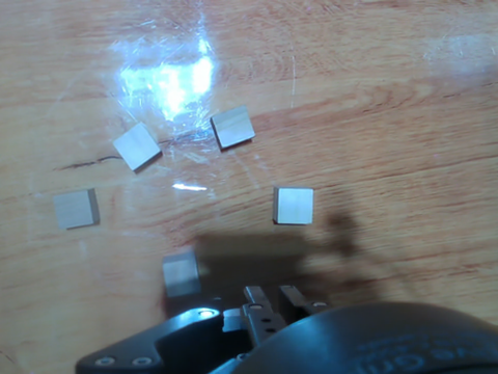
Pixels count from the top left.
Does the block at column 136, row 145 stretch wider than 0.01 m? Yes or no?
yes
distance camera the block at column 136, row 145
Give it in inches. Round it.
15 in
